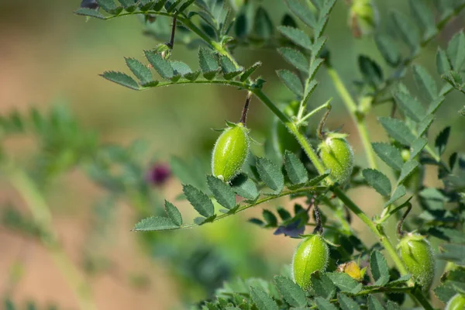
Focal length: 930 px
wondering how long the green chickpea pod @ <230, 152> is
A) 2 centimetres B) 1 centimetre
A)
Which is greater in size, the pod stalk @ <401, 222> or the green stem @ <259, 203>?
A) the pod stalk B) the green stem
B)
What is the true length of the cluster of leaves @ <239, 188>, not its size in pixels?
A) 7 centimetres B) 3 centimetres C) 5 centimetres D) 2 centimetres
A)
